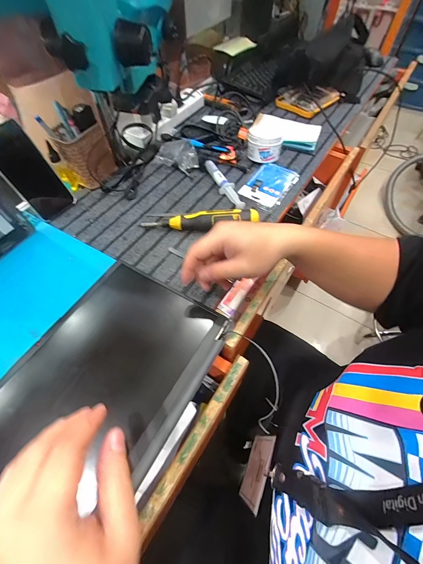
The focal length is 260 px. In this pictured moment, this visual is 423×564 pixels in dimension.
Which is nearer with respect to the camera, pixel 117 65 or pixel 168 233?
pixel 117 65

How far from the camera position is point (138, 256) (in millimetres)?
481

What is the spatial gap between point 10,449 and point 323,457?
1.229 feet

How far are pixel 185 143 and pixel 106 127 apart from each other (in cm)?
16.9

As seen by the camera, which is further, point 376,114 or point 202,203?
point 376,114

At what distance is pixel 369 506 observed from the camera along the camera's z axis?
21.7 centimetres

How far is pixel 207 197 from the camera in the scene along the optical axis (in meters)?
0.565

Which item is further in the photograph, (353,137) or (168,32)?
(353,137)

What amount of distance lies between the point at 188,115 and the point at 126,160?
9.50 inches

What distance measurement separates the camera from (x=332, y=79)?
0.786m

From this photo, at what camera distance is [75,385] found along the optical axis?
0.387 meters

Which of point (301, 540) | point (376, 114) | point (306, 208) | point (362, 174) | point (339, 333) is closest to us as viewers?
point (301, 540)

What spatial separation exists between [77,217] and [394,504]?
610 mm

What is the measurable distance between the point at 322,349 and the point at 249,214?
1.039m

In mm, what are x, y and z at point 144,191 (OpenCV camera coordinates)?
(-146, -198, 575)

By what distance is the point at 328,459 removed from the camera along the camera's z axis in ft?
0.970

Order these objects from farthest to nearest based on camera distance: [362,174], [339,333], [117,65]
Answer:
[362,174]
[339,333]
[117,65]

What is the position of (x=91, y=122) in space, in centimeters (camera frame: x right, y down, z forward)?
(-23.2, -30.7, 51.1)

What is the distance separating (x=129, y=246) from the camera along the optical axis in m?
0.493

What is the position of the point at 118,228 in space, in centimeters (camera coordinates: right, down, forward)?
(-18.2, -10.5, 51.7)

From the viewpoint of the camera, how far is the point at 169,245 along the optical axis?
0.493 metres

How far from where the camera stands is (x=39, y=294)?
0.443 meters

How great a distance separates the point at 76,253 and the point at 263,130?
59.7 centimetres
